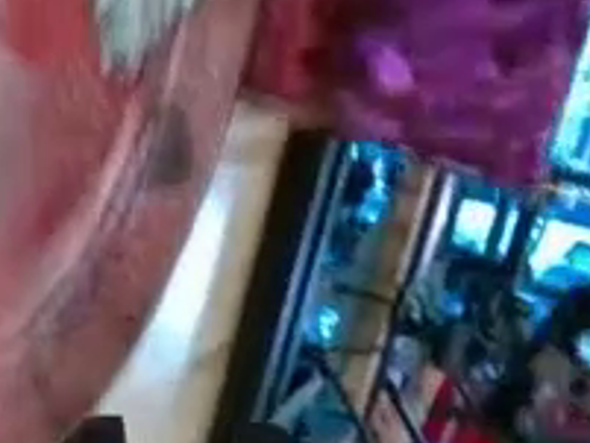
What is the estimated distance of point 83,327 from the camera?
23.1 centimetres

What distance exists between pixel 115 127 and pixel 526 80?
0.487 ft

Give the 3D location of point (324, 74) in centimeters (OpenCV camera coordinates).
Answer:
(0.8, -5.0, 34.2)

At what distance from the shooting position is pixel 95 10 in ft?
0.735

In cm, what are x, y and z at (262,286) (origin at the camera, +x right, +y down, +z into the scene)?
(-1.7, 3.2, 47.3)

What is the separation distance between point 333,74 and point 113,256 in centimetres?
12.9

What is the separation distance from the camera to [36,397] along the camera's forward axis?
0.211 m

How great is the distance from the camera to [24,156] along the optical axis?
205mm

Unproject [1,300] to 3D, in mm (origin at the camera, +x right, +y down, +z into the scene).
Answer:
(-64, 17, 201)

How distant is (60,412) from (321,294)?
0.314 metres

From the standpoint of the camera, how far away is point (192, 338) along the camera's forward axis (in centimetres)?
38.8

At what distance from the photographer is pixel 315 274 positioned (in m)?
0.504

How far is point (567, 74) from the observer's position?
0.329 metres

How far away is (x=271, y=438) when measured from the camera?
9.8cm

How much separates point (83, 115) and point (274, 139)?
0.680ft

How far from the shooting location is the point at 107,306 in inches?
9.41
